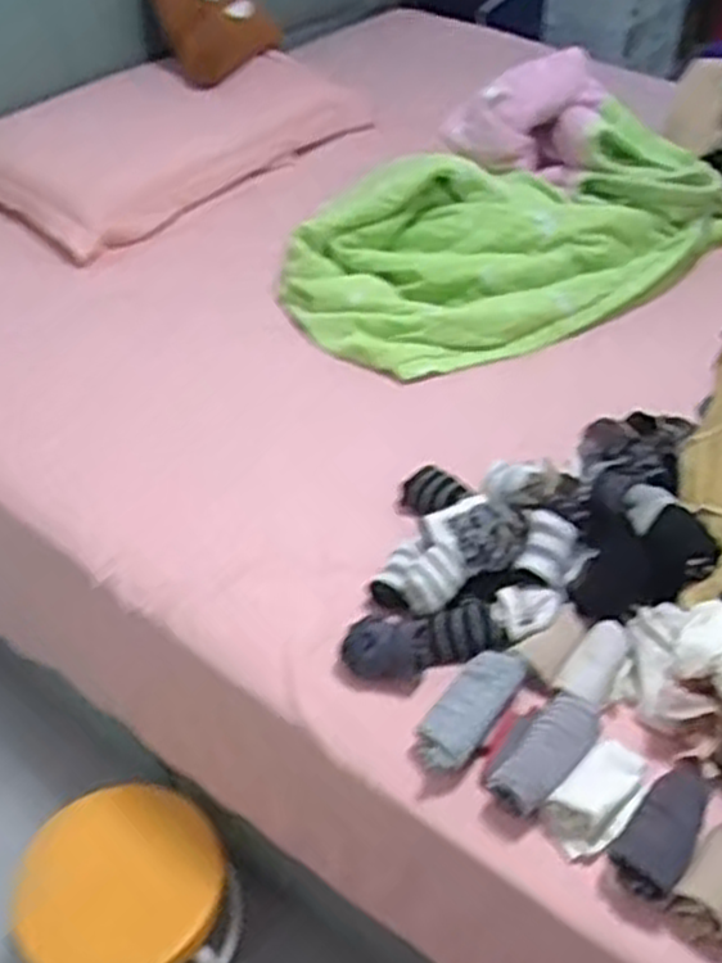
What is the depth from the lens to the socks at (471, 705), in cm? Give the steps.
Opposite edges: (515, 654), (426, 768)
Physical span parallel to the image plane ≈ 14.3 cm
Span in the image = sqrt((515 - 426)^2 + (768 - 654)^2) = 145 px
Focal length ≈ 970 px
Distance = focal length * physical span / span in the image = 970 * 14.3 / 145 = 95.7 cm
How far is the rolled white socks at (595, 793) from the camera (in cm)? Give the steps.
Opposite edges: (639, 754), (556, 845)
Physical span parallel to the image plane ≈ 11.4 cm
Span in the image = sqrt((639 - 556)^2 + (845 - 754)^2) = 123 px
Distance = focal length * physical span / span in the image = 970 * 11.4 / 123 = 89.9 cm
